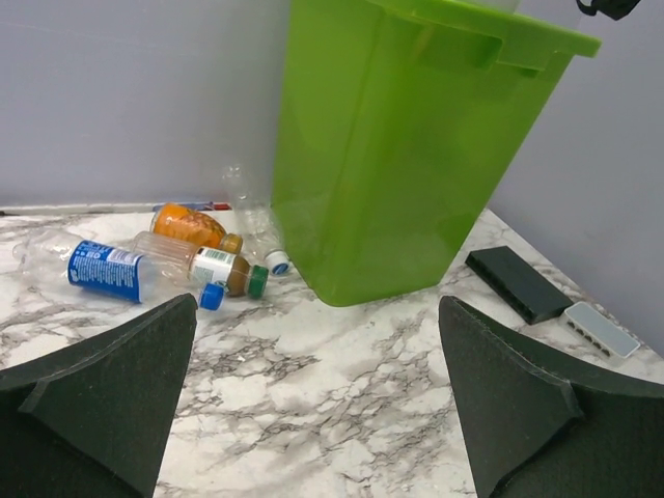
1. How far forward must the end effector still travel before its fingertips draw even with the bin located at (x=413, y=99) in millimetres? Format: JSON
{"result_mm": 279}
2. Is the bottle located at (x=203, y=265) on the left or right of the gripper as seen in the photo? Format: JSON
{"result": "left"}
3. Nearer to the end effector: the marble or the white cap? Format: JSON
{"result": "marble"}
